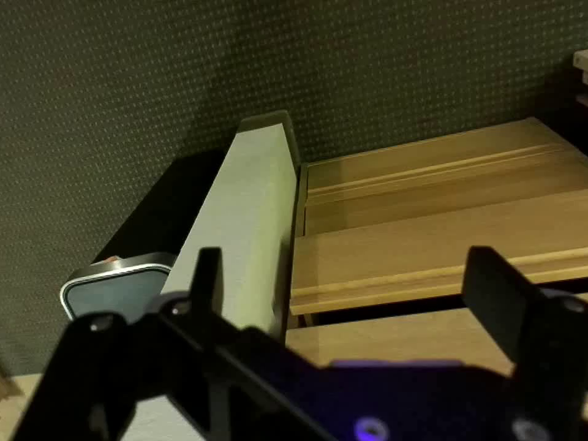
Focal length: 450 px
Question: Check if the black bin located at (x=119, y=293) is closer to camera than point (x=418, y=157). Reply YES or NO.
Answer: YES

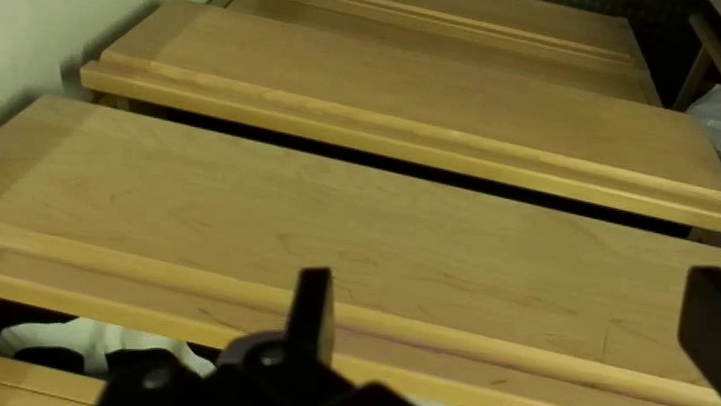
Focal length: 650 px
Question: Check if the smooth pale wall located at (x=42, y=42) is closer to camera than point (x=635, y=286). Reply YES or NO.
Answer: NO

